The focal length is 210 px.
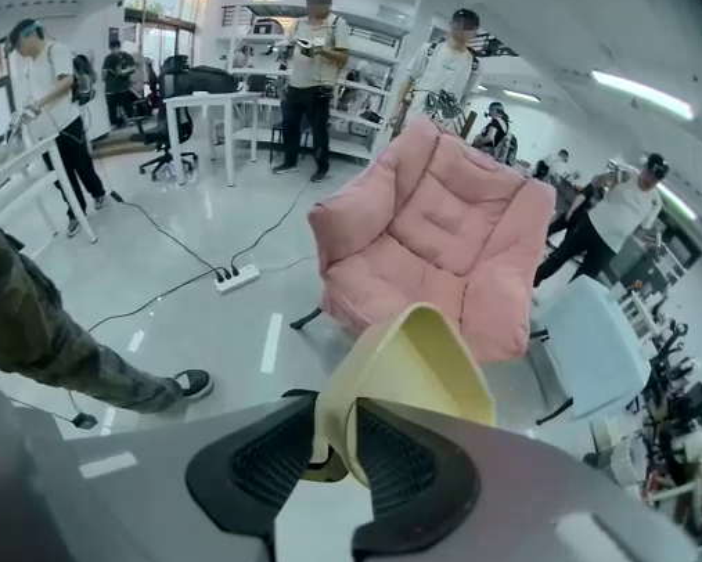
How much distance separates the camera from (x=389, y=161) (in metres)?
0.71

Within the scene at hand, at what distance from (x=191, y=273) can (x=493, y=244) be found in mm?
1441

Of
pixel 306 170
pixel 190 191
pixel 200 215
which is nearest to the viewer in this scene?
pixel 200 215

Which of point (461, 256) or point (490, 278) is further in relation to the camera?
point (461, 256)

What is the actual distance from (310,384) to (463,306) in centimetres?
65.2

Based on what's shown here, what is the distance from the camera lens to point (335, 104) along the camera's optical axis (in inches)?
101.83

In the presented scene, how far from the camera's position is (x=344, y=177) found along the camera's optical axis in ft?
7.75

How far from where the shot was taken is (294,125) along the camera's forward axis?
6.259 ft

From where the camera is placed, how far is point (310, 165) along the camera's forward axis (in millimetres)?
2410

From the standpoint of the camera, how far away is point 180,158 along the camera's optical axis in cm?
141.4

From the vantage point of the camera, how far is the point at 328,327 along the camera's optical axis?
1.01 metres

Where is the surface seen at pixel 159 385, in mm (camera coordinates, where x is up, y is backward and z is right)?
(-337, -482, -630)

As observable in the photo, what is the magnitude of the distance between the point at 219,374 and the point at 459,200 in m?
1.19

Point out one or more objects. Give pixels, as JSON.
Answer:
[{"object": "container", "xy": [410, 361]}]

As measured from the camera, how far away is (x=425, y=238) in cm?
79.1

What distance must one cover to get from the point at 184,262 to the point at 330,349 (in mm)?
980

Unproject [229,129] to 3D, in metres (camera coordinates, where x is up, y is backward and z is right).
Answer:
(1.255, -1.353, -0.951)

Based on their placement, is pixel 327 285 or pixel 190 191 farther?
pixel 190 191
